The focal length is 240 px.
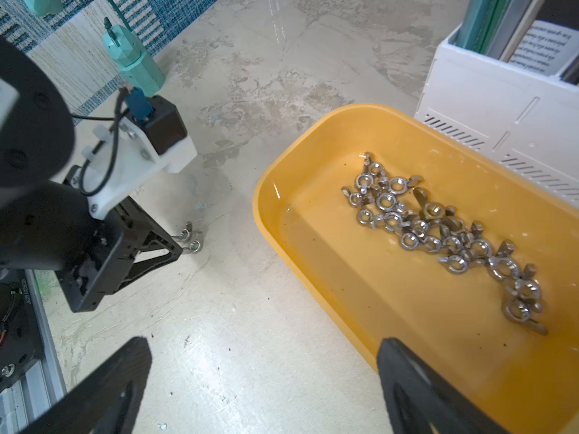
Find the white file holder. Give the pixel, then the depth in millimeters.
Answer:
[507, 124], 235 millimeters

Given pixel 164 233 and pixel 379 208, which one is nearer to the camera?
pixel 164 233

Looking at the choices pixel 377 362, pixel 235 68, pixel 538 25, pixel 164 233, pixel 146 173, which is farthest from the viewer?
pixel 235 68

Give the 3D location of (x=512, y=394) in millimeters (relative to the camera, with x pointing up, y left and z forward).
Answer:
(-121, -160, 198)

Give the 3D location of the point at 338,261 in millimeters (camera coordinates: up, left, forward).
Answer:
(-43, -49, 261)

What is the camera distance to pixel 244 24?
1.517 ft

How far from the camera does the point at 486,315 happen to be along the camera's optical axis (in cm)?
22.6

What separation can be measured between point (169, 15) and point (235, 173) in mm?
417

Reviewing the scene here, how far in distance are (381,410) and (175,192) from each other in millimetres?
326

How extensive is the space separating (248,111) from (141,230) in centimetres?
26.8

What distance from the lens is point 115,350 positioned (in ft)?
0.87

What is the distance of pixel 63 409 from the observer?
5.7 centimetres

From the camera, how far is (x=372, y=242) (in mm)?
265

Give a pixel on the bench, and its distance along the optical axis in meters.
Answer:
[221, 309], 0.265 meters

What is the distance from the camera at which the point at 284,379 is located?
231 mm

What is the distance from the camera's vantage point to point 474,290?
0.23 meters

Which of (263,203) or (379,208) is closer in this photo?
(263,203)

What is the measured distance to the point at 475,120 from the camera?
25.4 centimetres

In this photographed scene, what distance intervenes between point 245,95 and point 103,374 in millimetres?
391
